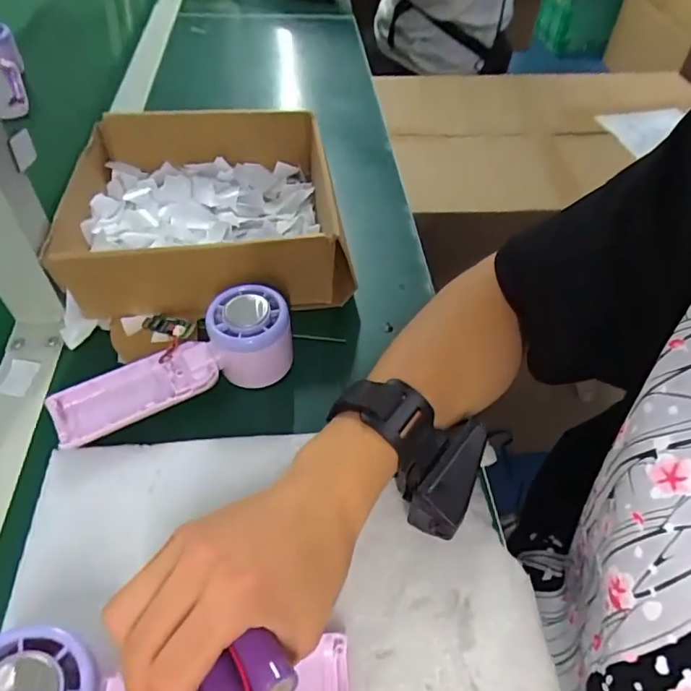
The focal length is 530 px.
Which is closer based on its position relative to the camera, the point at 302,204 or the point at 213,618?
the point at 213,618

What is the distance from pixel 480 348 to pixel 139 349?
0.253 meters

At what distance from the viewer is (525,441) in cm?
52.1

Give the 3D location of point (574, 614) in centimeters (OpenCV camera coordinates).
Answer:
(13.2, 15.6, 30.5)

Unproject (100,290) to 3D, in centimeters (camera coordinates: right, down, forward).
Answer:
(-18.2, -4.0, 39.1)

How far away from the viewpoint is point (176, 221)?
0.468 metres

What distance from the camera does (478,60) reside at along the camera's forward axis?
44.80 inches

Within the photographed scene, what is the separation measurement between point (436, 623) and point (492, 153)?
712 mm

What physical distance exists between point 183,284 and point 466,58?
95.8cm

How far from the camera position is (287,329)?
369 mm

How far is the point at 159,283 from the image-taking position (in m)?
0.392

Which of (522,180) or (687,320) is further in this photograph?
(522,180)

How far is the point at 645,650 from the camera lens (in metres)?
0.217

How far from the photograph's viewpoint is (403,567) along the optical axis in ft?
0.993

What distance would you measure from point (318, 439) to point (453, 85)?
2.607 feet

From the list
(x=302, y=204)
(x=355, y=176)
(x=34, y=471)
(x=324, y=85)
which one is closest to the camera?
(x=34, y=471)

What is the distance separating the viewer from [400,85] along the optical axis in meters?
0.891

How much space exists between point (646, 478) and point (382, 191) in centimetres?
40.8

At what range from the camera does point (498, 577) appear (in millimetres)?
297

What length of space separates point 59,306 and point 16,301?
0.029 meters

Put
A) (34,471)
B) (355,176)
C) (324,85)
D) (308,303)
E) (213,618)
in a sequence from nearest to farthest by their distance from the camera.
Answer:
(213,618) → (34,471) → (308,303) → (355,176) → (324,85)

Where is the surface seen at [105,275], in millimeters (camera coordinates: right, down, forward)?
(-172, -50, 378)

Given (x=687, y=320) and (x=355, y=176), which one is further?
(x=355, y=176)
